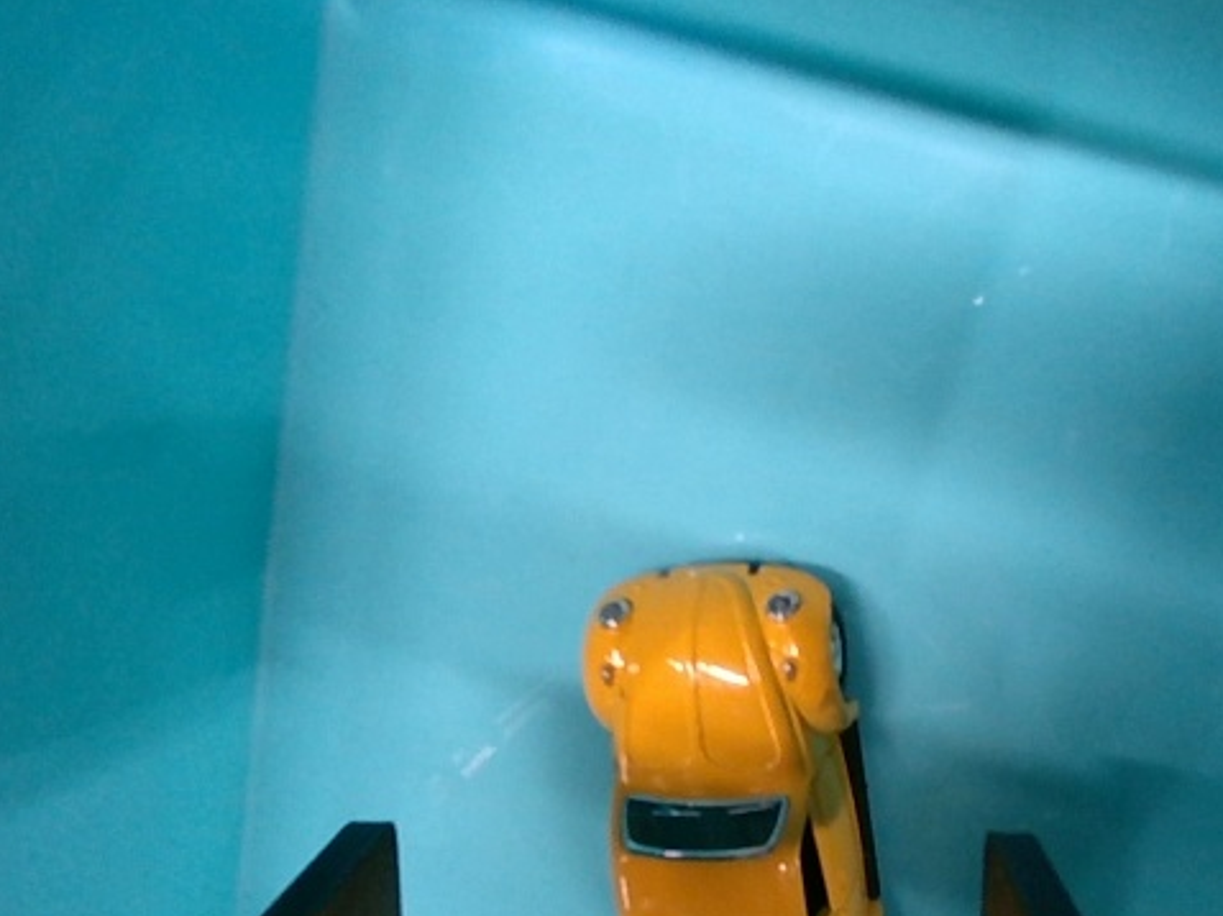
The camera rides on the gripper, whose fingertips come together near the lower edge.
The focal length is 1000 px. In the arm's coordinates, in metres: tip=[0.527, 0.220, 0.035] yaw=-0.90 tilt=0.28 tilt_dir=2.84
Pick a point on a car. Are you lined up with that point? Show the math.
Car: pixel (733, 812)
Spot straight below the gripper: (697, 878)
Offset right in the picture ≈ 0.005 m
Offset up in the picture ≈ 0.010 m
Picture right, in the arm's axes = (cos(yaw), sin(yaw)) = (cos(-0.90), sin(-0.90)) = (0.622, -0.783)
Picture up, in the arm's axes = (-sin(yaw), cos(yaw)) = (0.783, 0.622)
Move = offset right × picture right + offset up × picture up = 0.005 × (0.622, -0.783) + 0.010 × (0.783, 0.622) = (0.011, 0.002) m
Goal = tip + move = (0.527, 0.220) + (0.011, 0.002) = (0.538, 0.222) m
Distance to move = √(0.011² + 0.002²) = 0.011 m
Lined up (within 0.02 m)? 0.011 < 0.02, so yes
